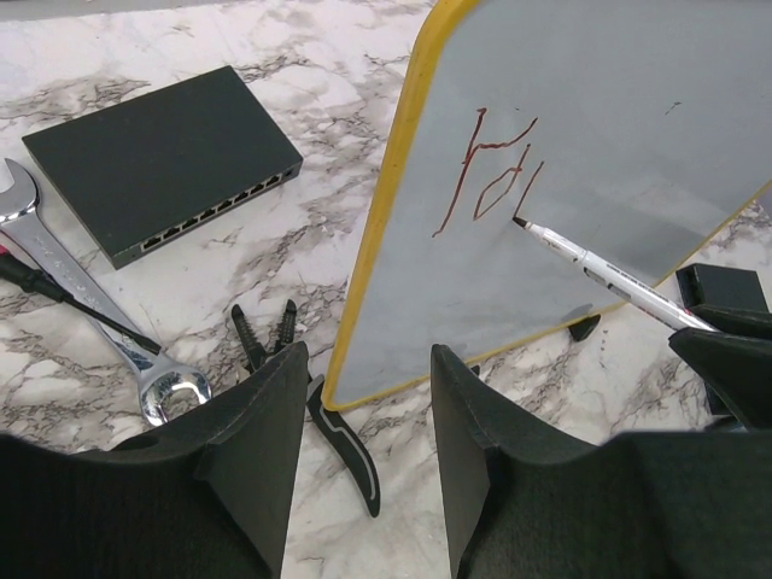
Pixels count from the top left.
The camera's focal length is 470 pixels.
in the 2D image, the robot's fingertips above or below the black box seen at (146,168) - below
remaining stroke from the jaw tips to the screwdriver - 11 centimeters
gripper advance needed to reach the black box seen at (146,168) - 20 centimeters
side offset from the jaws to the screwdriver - 21 centimeters left
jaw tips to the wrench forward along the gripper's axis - 8 centimeters
